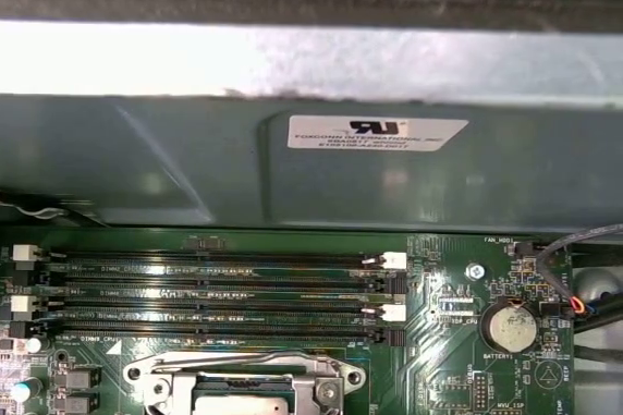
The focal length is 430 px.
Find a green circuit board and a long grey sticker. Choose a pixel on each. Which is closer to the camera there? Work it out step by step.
Green circuit board: at (452, 406), depth ≈ 18.4 cm
Long grey sticker: at (333, 133), depth ≈ 7.8 cm
Compare the depths: 7.8 < 18.4
Closer to the camera: long grey sticker
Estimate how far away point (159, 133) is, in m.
0.082
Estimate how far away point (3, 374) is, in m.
0.184
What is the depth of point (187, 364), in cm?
18.1
